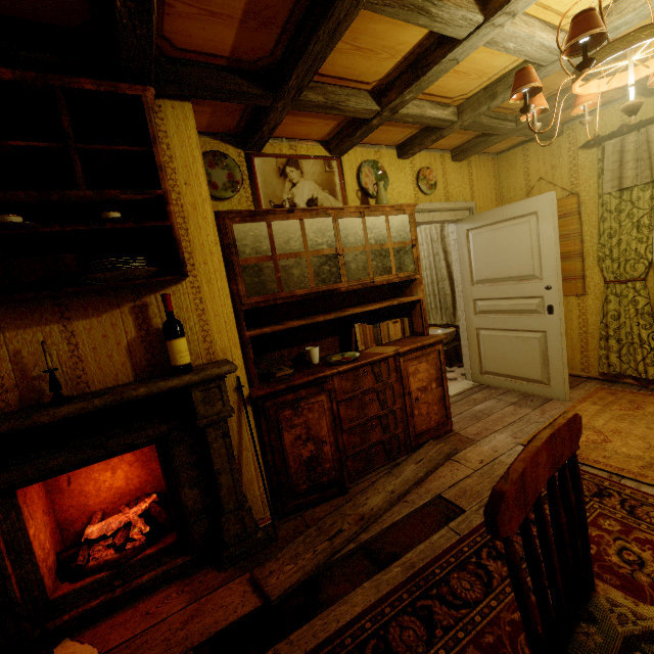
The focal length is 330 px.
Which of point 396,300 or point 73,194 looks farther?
point 396,300

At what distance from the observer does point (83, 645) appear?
5.48ft

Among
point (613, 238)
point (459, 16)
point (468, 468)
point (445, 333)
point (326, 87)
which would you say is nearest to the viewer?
point (459, 16)

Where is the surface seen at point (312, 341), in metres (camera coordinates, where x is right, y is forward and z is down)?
(-0.13, 2.97, 0.13)

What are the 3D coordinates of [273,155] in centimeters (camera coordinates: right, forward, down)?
(-46, 282, -148)

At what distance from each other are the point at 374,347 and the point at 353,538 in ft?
4.96

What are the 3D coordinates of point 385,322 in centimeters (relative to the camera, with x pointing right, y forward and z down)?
(57, 316, -4)

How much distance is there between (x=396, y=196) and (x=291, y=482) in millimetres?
2963

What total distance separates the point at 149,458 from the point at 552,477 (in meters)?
2.51

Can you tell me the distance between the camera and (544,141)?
380cm

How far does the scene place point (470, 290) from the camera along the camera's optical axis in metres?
4.06

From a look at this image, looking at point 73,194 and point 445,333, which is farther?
point 445,333

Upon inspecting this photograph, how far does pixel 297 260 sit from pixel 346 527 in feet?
6.13

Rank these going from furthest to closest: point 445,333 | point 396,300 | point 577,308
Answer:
point 445,333
point 577,308
point 396,300

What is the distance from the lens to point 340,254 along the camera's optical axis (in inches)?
102

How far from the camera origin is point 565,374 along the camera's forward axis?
3.33 metres

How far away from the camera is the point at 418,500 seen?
91.5 inches

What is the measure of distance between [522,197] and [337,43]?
345cm

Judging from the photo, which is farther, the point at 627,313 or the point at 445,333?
the point at 445,333

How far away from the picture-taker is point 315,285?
2.53m

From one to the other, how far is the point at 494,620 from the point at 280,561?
1130mm

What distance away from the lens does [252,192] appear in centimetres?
277

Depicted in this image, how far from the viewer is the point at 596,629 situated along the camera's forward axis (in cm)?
86
